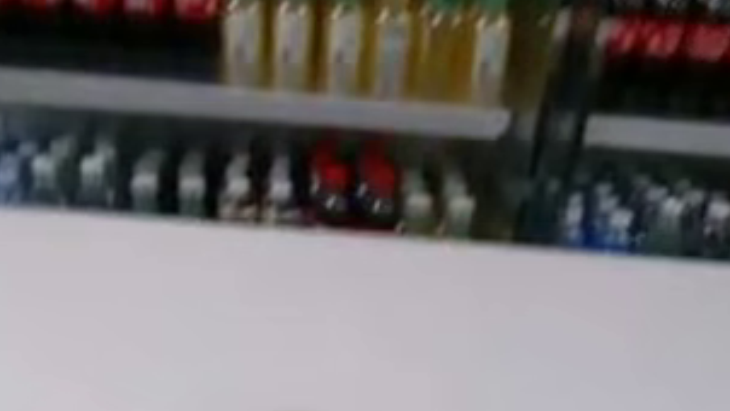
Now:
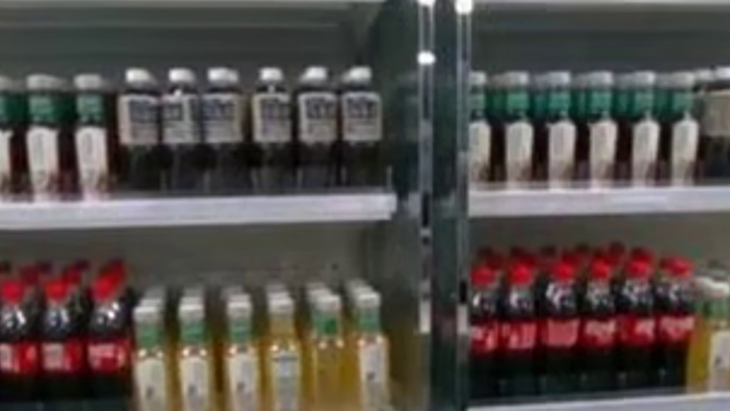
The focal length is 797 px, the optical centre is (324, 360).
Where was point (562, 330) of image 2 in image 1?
[711, 38]
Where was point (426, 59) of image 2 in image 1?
out of view
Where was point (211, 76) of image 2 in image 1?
out of view
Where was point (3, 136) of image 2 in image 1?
out of view
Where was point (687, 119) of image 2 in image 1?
out of view
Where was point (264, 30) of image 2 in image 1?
out of view
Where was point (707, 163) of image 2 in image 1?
out of view
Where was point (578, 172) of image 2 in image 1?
out of view
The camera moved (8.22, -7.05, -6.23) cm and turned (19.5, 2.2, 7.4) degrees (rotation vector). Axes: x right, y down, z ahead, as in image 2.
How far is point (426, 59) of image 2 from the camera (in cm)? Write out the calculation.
In image 1: out of view, so can't triangulate
Estimated depth ≈ 114.3 cm
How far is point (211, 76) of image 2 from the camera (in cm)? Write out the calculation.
In image 1: out of view, so can't triangulate
Estimated depth ≈ 125.5 cm
